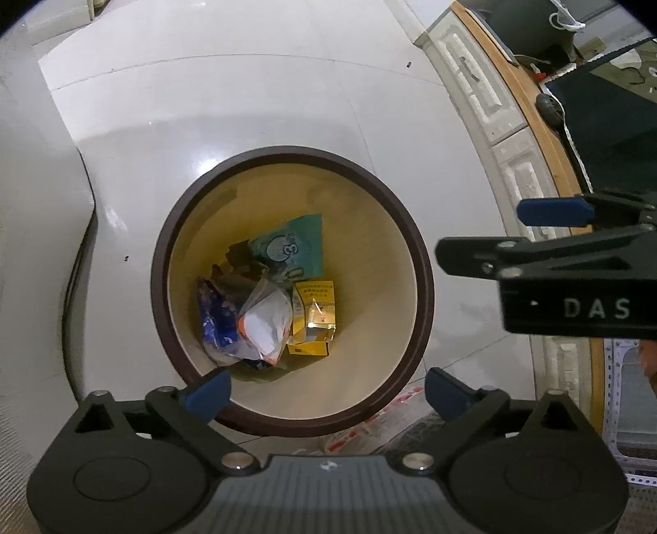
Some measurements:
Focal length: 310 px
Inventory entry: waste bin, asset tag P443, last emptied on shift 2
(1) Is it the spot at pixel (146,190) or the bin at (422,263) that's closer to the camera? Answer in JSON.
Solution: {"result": "bin at (422,263)"}
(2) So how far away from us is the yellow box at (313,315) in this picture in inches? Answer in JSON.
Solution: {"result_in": 15.9}
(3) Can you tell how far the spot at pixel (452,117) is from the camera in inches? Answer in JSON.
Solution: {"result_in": 29.5}
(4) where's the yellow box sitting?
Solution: It's inside the round bin, next to some crumpled wrappers.
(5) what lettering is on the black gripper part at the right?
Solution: DAS, in white letters
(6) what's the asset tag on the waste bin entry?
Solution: The asset tag is P443.
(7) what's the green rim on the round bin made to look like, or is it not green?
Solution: not green, the rim is dark brown
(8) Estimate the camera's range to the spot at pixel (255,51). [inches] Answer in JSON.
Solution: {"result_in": 21.0}
